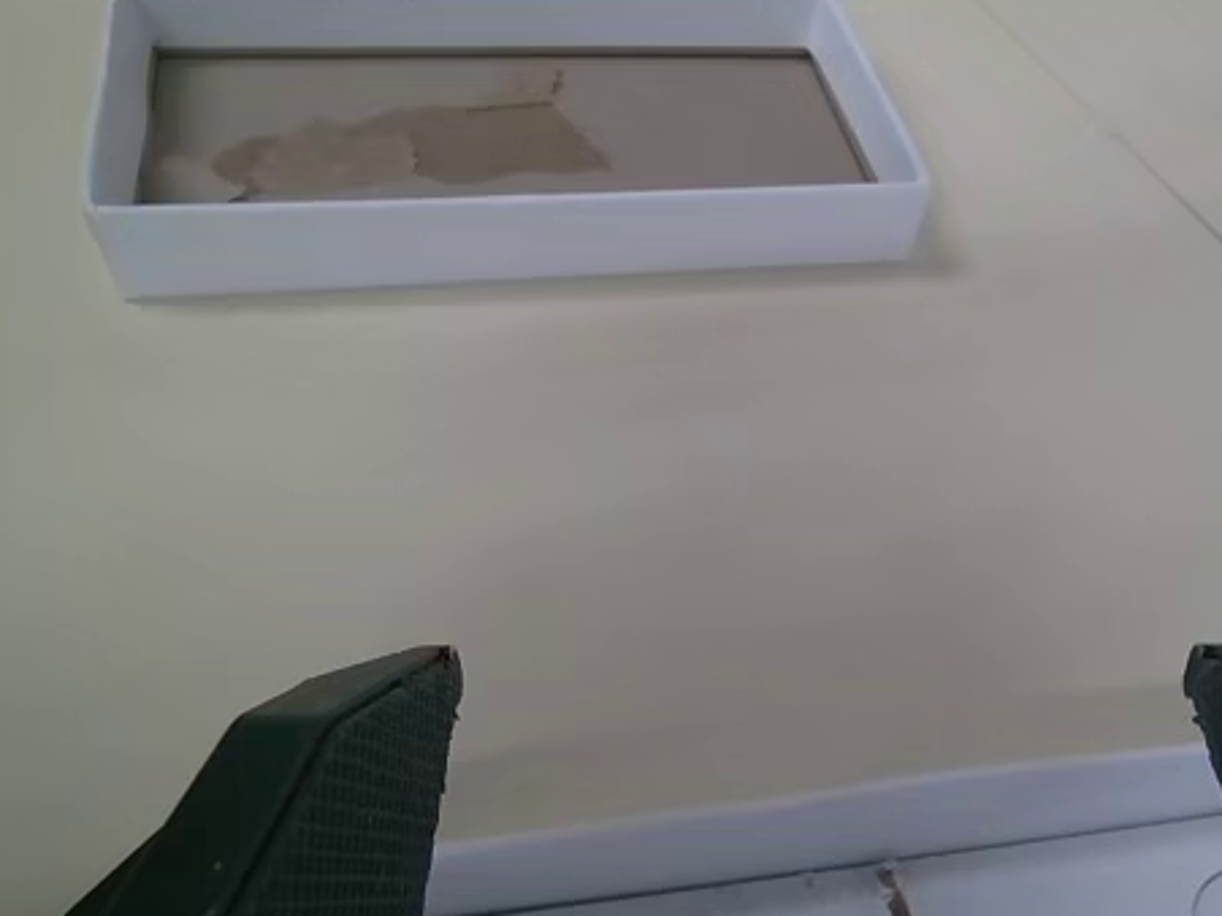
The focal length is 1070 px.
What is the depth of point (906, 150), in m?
0.243
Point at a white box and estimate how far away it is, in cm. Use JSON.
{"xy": [166, 250], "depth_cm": 20.3}
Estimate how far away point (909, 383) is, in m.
0.215
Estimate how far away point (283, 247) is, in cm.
20.7
